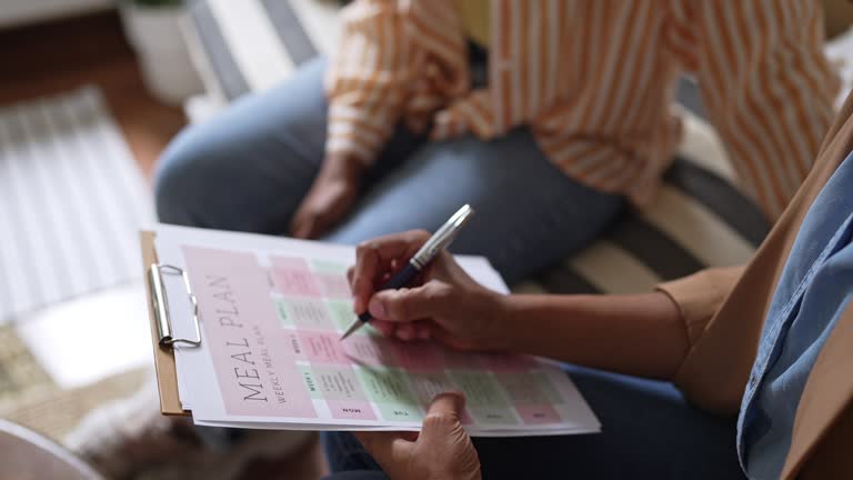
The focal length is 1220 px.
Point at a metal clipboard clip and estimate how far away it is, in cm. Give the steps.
Pixel: (164, 305)
Endpoints: (159, 263), (182, 343)
Size in pixels = √((182 − 159)² + (343 − 263)²) = 83 px
True size ≈ 6.8 cm
Depth = focal length × true size ÷ size in pixels = 1220 × 6.8 ÷ 83 = 100.0 cm
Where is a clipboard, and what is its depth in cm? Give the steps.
Pixel: (158, 331)
Endpoints: (144, 231), (173, 413)
Size in pixels = √((173 − 144)² + (413 − 231)²) = 184 px
True size ≈ 14.6 cm
Depth = focal length × true size ÷ size in pixels = 1220 × 14.6 ÷ 184 = 96.8 cm
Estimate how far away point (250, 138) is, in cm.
141.7
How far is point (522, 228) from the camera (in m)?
1.34
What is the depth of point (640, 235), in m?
1.41
